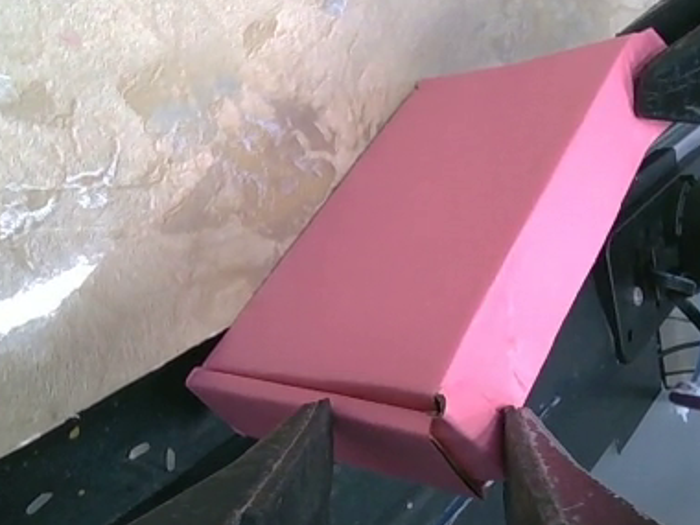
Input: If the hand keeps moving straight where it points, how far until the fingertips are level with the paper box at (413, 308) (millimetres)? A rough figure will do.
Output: 23
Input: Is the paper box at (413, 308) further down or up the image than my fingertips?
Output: up
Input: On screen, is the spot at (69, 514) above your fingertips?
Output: no
